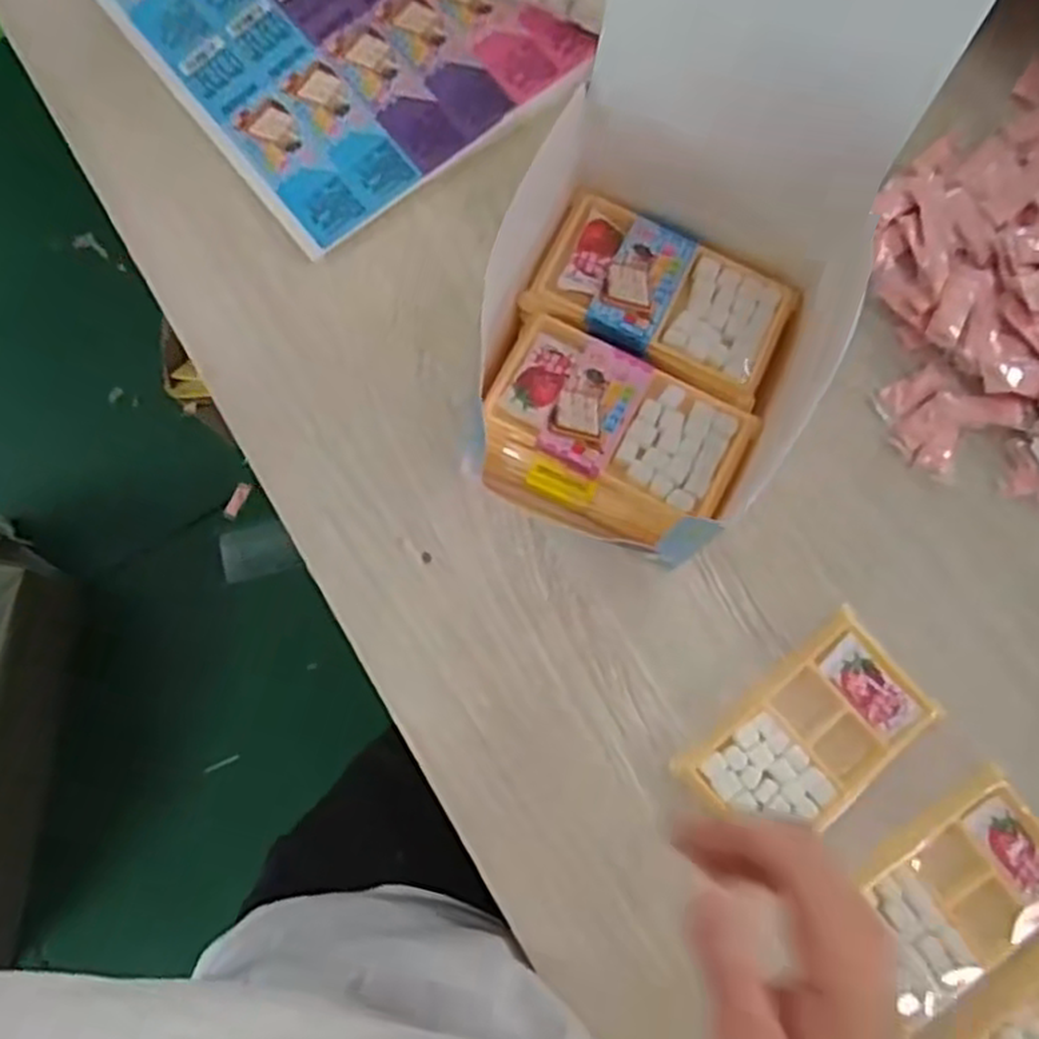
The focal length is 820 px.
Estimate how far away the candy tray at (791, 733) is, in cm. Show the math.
Opposite edges: (711, 807), (882, 648)
Real size ≈ 12.8 cm
Apparent size = sqrt((882 - 711)^2 + (807 - 648)^2) = 233 px
Distance = focal length * real size / apparent size = 820 * 12.8 / 233 = 45.0 cm
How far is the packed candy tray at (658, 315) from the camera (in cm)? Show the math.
Opposite edges: (548, 249), (776, 348)
Real size ≈ 13.5 cm
Apparent size = sqrt((776 - 548)^2 + (348 - 249)^2) = 249 px
Distance = focal length * real size / apparent size = 820 * 13.5 / 249 = 44.5 cm
